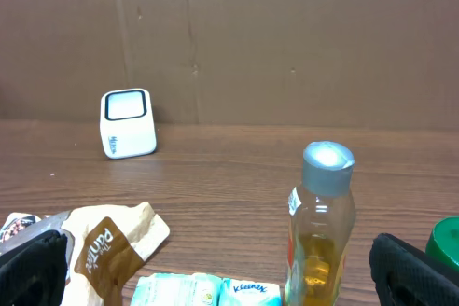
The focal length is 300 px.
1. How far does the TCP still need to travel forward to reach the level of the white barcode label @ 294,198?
10.1 cm
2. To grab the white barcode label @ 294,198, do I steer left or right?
right
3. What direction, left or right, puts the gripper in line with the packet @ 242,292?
right
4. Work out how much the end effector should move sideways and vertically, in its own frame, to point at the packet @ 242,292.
1.3 cm to the right / 15.4 cm down
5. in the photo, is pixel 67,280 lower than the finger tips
yes
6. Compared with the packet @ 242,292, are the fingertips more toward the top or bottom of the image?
top
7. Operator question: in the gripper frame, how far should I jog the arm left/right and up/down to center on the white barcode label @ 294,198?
4.7 cm to the right / 5.4 cm down
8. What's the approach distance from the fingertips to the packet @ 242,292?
10.5 cm
